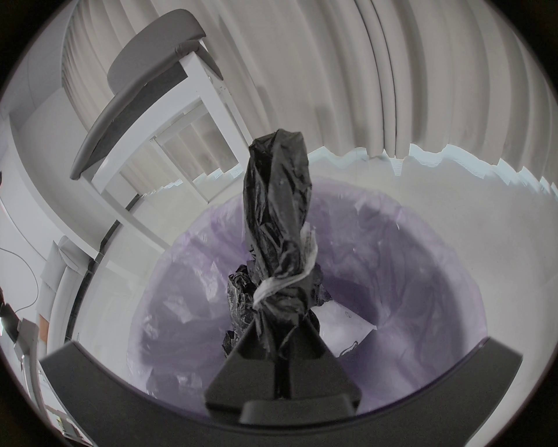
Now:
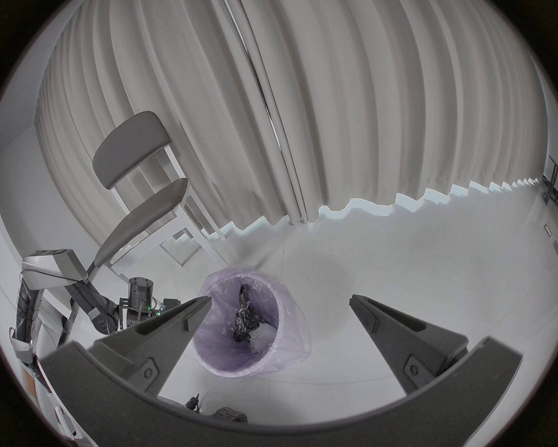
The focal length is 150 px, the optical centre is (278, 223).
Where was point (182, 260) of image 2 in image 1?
[209, 196]
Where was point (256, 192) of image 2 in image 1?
[322, 102]
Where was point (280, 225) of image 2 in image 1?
[349, 159]
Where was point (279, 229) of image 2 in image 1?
[346, 165]
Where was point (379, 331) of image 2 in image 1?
on the gripper
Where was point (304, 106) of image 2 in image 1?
out of view
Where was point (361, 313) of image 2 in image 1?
on the gripper
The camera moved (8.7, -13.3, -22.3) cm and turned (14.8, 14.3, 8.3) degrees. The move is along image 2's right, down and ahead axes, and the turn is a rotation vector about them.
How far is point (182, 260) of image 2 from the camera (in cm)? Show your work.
Same point in image 1: (209, 196)
Lens distortion: too large to triangulate
Depth by eye ≈ 86.5 cm
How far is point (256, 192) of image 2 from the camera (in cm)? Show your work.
Same point in image 1: (322, 102)
Lens distortion: too large to triangulate
Depth by eye ≈ 71.8 cm
